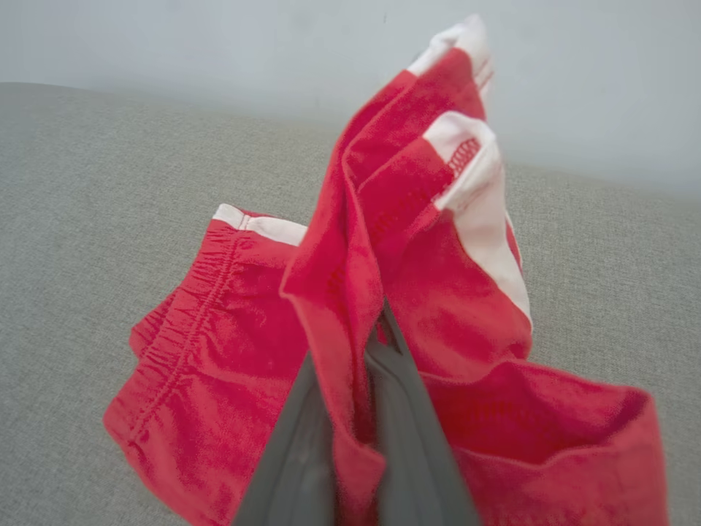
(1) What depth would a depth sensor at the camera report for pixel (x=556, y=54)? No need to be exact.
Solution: ~32 centimeters.
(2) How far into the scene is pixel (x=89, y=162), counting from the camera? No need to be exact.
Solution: ~30 centimeters.
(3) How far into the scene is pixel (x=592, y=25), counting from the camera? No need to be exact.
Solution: ~29 centimeters.
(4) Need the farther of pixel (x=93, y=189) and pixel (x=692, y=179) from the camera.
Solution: Pixel (x=692, y=179).
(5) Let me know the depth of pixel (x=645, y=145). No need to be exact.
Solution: ~35 centimeters.
